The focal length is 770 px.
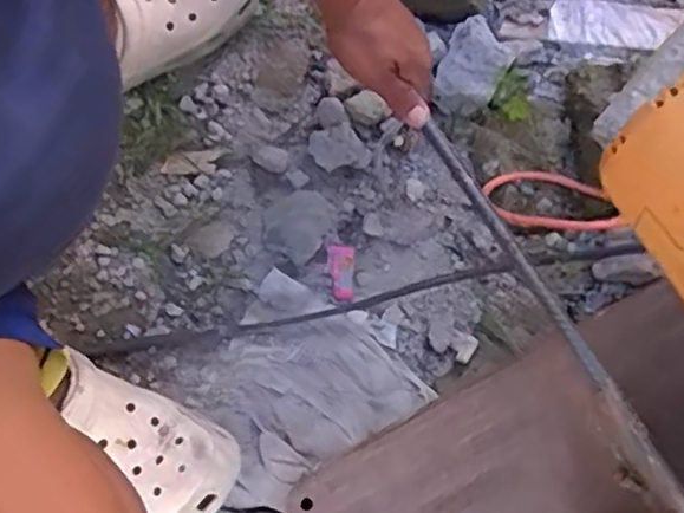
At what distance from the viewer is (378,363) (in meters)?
0.699

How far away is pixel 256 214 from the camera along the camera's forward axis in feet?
2.451

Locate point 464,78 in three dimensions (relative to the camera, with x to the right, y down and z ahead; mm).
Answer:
(121, -174, 756)

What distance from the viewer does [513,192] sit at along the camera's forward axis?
0.735 metres

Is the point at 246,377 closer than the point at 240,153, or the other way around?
the point at 246,377

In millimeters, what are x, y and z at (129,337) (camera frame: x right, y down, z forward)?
(-196, 75, 707)

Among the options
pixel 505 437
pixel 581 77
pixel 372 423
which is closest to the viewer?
pixel 505 437

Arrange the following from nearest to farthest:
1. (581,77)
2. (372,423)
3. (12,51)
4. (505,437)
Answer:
(12,51) < (505,437) < (372,423) < (581,77)

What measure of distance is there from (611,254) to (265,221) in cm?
32.1

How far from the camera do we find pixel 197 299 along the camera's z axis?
2.355ft

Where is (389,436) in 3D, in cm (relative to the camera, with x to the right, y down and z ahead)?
(3.7, 14.3, 61.1)

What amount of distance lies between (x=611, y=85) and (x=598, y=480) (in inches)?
15.18

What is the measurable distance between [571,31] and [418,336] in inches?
13.92

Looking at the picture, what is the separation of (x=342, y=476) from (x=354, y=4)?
362mm

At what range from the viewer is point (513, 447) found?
0.591m

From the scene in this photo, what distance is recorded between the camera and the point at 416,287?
2.404 feet

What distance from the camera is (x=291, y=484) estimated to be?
0.648 meters

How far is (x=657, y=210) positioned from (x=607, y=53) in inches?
18.85

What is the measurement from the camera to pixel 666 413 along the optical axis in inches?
24.38

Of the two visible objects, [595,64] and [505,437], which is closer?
[505,437]

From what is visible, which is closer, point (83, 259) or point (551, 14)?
point (83, 259)

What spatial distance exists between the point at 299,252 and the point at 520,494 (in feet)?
0.987

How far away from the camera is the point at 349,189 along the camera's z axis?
30.01 inches
